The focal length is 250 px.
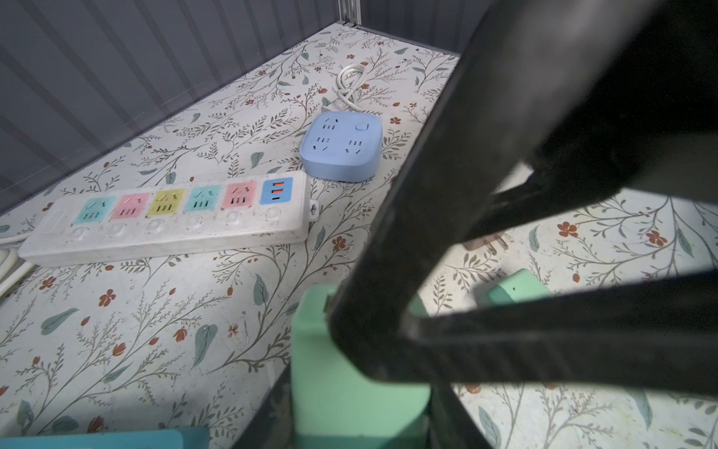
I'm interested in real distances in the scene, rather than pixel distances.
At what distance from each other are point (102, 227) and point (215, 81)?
0.349 metres

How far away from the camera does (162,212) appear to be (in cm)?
27.6

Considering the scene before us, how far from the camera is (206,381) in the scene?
0.212 meters

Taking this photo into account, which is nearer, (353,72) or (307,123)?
(307,123)

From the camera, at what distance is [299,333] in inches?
2.65

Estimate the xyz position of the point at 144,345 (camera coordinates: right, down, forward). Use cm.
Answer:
(-19.7, 10.4, 23.1)

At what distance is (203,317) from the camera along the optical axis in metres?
0.240

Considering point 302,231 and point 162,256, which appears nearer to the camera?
point 302,231

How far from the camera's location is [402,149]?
343 millimetres

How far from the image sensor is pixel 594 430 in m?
0.176

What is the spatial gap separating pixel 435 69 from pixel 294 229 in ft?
1.254

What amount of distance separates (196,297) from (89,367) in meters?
0.098

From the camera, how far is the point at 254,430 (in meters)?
0.062

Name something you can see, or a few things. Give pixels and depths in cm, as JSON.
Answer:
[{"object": "blue square socket block", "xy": [341, 146], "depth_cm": 31.0}, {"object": "white power strip", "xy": [163, 217], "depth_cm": 27.2}]

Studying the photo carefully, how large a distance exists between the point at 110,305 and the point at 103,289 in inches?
0.91

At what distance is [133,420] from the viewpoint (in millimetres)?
201

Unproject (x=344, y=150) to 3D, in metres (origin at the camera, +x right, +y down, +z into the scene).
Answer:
(-0.019, -0.084, 0.307)

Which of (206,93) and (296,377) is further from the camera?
(206,93)
